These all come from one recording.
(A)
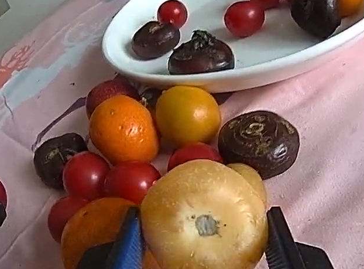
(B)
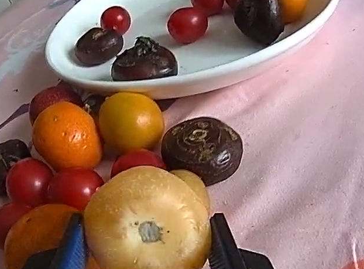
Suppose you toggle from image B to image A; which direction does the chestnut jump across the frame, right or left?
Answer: Right
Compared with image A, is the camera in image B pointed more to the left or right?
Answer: Right
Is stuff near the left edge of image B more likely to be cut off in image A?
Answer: No
